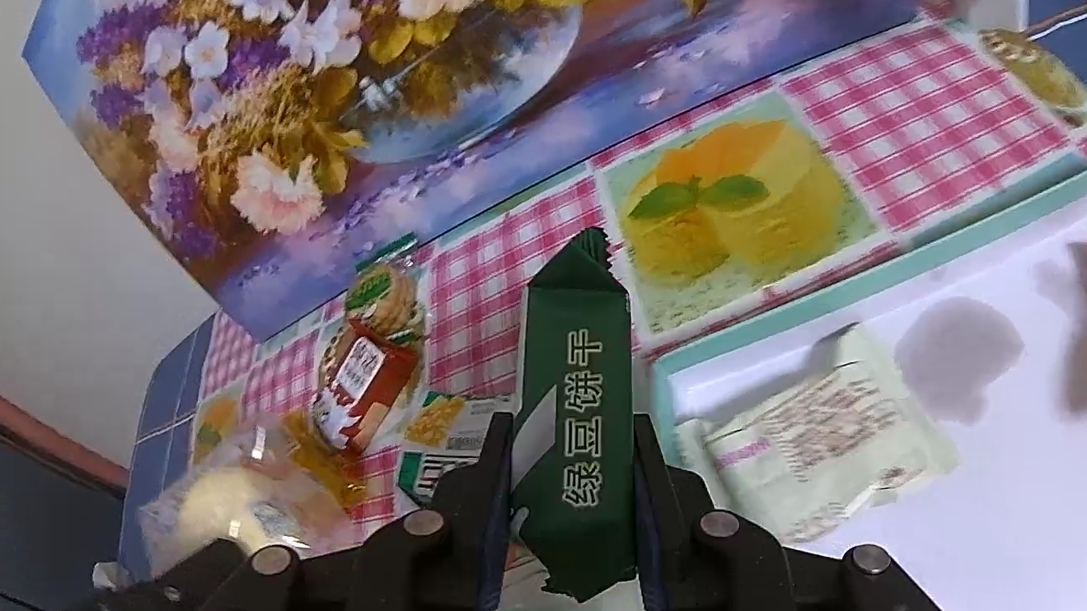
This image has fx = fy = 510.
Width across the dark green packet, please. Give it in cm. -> 2.4
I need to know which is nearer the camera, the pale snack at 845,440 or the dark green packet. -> dark green packet
